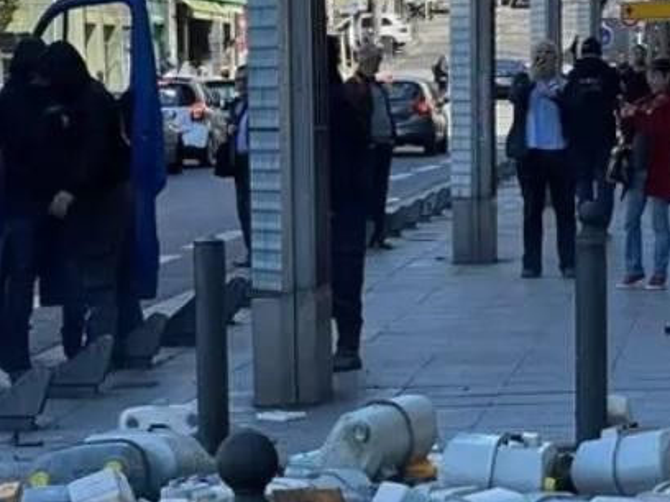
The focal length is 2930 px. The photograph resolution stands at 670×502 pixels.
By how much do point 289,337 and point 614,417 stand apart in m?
2.56

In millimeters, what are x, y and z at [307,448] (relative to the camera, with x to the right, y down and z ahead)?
(-116, 844, 12497)

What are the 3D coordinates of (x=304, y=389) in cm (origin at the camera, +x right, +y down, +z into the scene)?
(-15, 66, 1404)

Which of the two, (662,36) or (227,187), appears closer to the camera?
(227,187)

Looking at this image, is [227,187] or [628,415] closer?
[628,415]

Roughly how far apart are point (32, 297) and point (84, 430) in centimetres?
311

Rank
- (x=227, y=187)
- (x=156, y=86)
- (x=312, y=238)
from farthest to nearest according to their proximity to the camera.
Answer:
(x=227, y=187), (x=156, y=86), (x=312, y=238)

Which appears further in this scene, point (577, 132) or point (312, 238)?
point (577, 132)

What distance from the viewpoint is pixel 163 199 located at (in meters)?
36.9

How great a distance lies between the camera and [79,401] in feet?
48.2

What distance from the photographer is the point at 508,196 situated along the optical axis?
36499mm

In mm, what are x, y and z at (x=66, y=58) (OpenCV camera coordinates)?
(-1454, -1045, 15956)

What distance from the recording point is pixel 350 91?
1868 centimetres

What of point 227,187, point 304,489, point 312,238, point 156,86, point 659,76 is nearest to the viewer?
point 304,489

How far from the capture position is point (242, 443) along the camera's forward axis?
5424 millimetres

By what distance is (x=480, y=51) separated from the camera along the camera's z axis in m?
24.4

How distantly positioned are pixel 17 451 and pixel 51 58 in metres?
3.75

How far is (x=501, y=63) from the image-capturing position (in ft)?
213

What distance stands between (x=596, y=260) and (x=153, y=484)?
189 centimetres

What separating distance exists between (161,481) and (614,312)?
8.37 meters

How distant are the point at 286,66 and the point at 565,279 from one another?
25.8 feet

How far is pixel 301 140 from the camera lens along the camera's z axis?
14.1 m

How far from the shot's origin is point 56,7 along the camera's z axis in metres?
17.0
